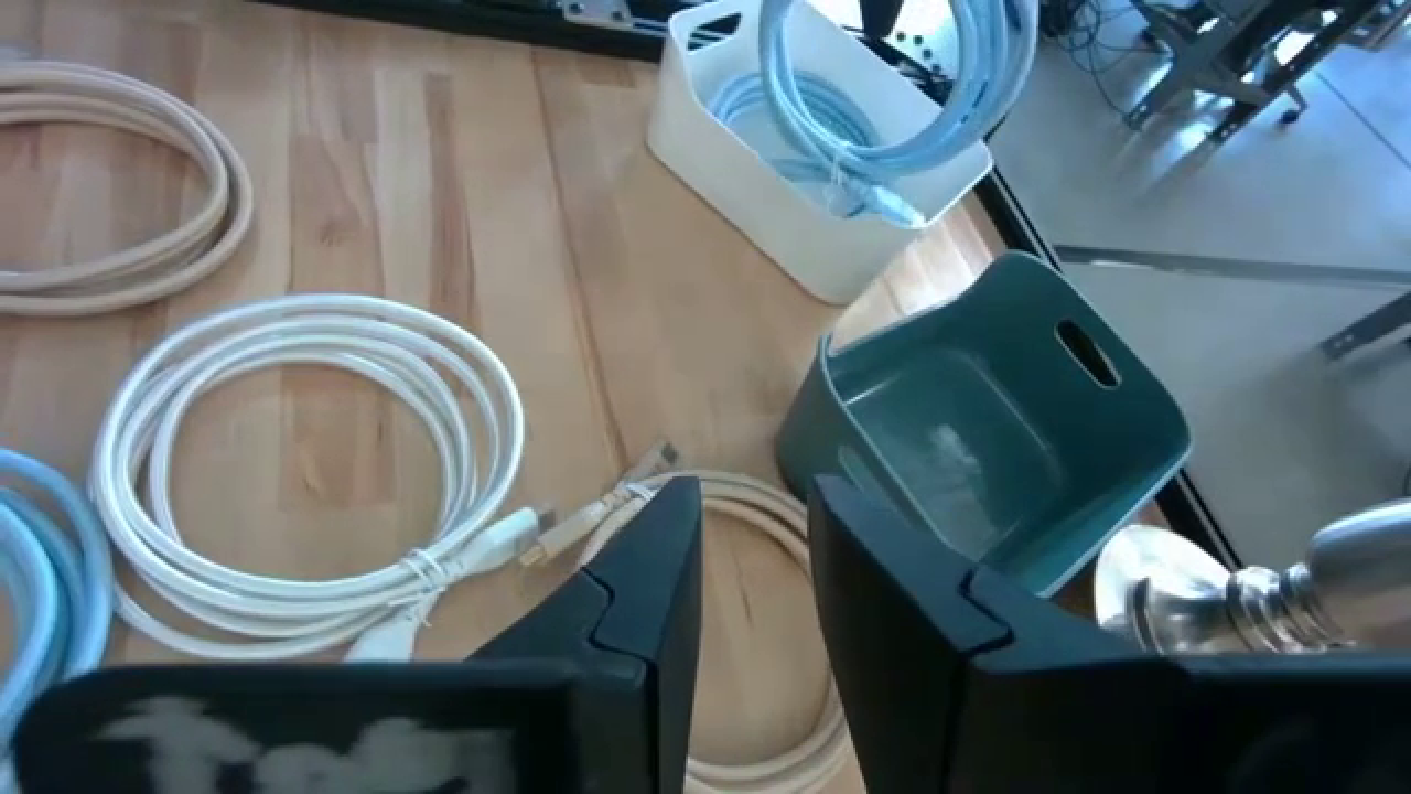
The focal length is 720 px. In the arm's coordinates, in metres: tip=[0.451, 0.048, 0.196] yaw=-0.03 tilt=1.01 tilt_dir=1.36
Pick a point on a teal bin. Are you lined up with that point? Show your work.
Teal bin: at (986, 415)
Where the gripper would land, going straight down: (578, 748)
Gap right in the image ≈ 0.231 m
Gap up in the image ≈ 0.199 m
Image right, in the arm's axes = (cos(yaw), sin(yaw)) = (cos(-0.03), sin(-0.03)) = (1.000, -0.030)
Image up, in the arm's axes = (-sin(yaw), cos(yaw)) = (0.030, 1.000)
Move = gap right · image right + gap up · image up = 0.231 · (1.000, -0.030) + 0.199 · (0.030, 1.000) = (0.237, 0.192) m
Target = tip + move = (0.451, 0.048) + (0.237, 0.192) = (0.688, 0.240) m
Length of the move = √(0.237² + 0.192²) = 0.305 m
Lined up (within 0.02 m)? 0.305 ≥ 0.02, so no
